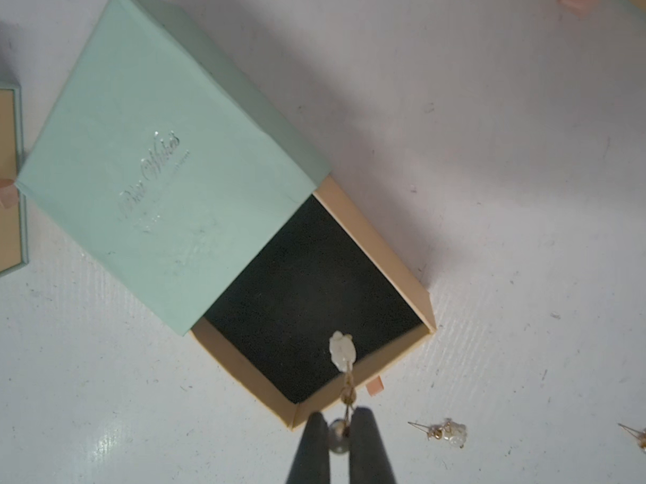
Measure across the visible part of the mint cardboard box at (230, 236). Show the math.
True span ≈ 17.1 cm
Opposite edges: (73, 70), (366, 380)
Span in pixels = √((366 - 73)² + (380 - 70)²) = 427 px
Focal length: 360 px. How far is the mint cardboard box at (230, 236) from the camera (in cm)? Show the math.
Depth = focal length × true span / span in pixels = 360 × 17.1 / 427 = 14.4 cm
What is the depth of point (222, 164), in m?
0.131
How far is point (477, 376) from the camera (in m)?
0.182
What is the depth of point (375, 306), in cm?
17.2
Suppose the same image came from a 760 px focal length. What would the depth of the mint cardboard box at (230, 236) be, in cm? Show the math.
Depth = focal length × true span / span in pixels = 760 × 17.1 / 427 = 30.4 cm
